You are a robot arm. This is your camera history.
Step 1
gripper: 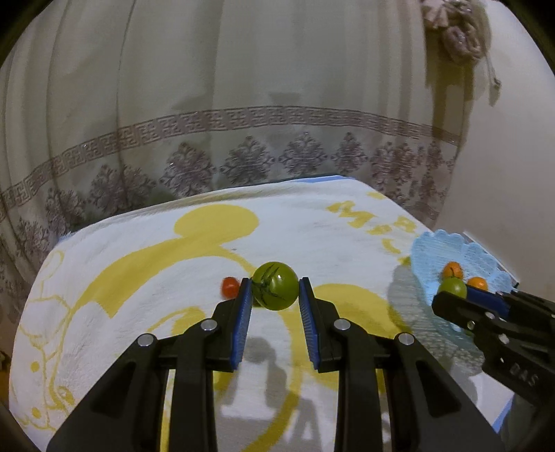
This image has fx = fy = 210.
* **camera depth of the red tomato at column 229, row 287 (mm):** 240
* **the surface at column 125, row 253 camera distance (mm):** 286
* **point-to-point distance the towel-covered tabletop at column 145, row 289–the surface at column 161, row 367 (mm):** 223
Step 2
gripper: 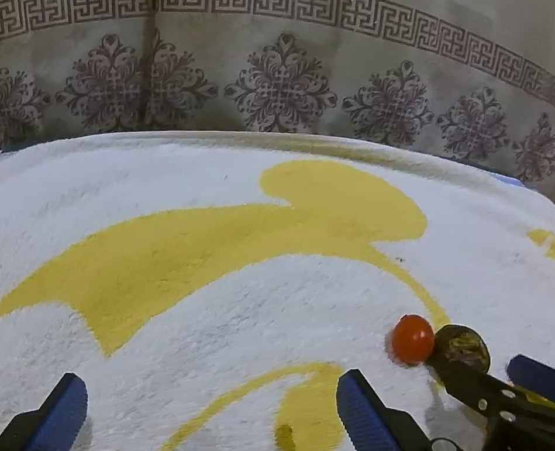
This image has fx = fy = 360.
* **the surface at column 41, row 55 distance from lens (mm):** 327
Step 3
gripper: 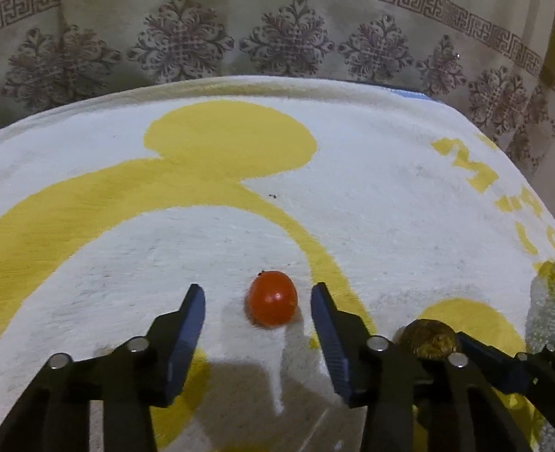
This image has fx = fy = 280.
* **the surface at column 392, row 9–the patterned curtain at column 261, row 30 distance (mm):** 218
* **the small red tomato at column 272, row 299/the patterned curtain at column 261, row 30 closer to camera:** small red tomato
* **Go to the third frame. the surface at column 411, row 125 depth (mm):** 278
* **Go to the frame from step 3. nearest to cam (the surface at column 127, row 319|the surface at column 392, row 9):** surface at column 127, row 319
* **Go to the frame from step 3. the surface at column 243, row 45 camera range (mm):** 318
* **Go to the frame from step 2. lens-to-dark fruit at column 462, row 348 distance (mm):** 179
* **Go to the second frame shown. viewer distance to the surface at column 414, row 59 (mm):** 409
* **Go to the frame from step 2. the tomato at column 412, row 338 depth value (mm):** 184
